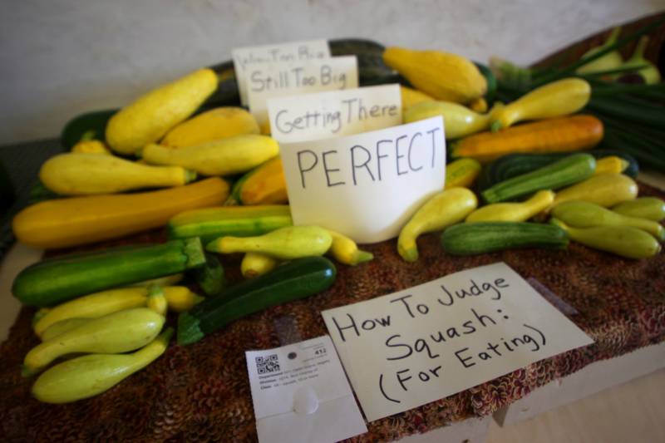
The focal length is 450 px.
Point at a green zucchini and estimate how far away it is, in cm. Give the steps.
Pixel: (103, 271)
Edge pixels: (12, 289), (203, 251)
Span in pixels = sqrt((203 - 12)^2 + (289 - 251)^2) = 195 px
Actual span: about 24.6 cm
Depth = focal length * actual span / span in pixels = 450 * 24.6 / 195 = 56.8 cm
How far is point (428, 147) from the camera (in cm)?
65.7
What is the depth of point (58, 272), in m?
0.56
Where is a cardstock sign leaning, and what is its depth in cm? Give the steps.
Pixel: (446, 337)
Edge pixels: (342, 360), (561, 315)
Span in pixels = sqrt((561 - 342)^2 + (360 - 315)^2) = 224 px
Actual span: about 26.4 cm
Depth = focal length * actual span / span in pixels = 450 * 26.4 / 224 = 53.0 cm
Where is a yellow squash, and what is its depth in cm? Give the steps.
Pixel: (110, 214)
Edge pixels: (14, 233), (227, 193)
Span in pixels = sqrt((227 - 14)^2 + (233 - 193)^2) = 217 px
Actual span: about 33.8 cm
Depth = focal length * actual span / span in pixels = 450 * 33.8 / 217 = 70.1 cm
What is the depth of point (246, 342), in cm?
54.3
